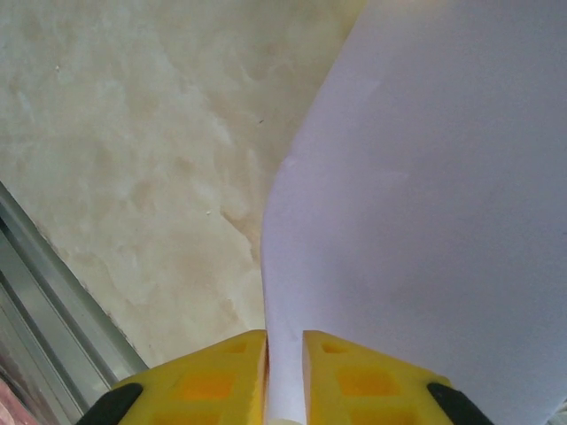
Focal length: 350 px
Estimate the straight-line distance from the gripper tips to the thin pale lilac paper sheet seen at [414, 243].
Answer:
Around 0.048 metres
